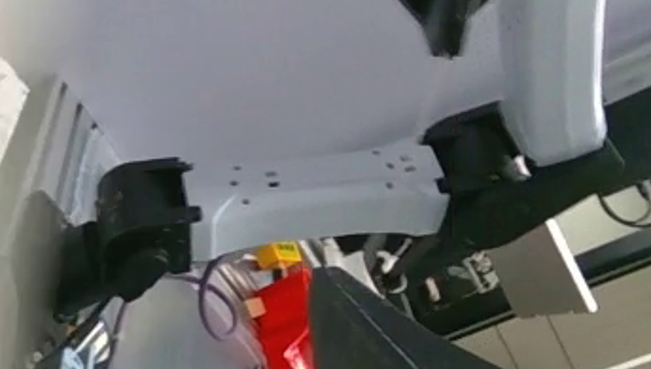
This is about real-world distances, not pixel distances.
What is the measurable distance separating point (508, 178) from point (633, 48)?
0.420m

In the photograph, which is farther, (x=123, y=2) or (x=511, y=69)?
(x=123, y=2)

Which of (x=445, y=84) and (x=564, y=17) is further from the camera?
(x=445, y=84)

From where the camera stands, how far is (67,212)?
742 millimetres

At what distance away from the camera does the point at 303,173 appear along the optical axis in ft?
2.037

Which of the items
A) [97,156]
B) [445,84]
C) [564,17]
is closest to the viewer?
[564,17]

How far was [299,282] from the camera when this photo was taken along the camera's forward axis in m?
1.174

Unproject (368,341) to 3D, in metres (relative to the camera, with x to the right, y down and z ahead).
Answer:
(0.005, 0.020, 0.105)

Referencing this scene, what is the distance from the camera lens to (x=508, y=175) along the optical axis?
620mm

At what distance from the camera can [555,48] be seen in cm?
54.3

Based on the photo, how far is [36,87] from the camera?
2.662 feet

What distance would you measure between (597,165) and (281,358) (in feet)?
1.874

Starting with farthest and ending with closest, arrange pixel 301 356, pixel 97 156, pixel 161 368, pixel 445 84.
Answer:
pixel 301 356, pixel 445 84, pixel 97 156, pixel 161 368

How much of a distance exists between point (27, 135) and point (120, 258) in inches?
8.82

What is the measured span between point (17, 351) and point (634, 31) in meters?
0.731

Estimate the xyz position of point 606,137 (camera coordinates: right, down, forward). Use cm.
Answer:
(19.5, -3.4, 62.3)

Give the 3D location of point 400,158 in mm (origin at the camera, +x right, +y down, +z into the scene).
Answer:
(53, -20, 637)

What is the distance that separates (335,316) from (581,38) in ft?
1.505

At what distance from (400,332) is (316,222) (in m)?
0.507

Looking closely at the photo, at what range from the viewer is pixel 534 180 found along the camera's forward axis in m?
0.617

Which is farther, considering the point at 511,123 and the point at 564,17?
the point at 511,123

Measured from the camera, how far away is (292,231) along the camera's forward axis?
61.6 cm

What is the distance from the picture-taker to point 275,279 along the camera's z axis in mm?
1238
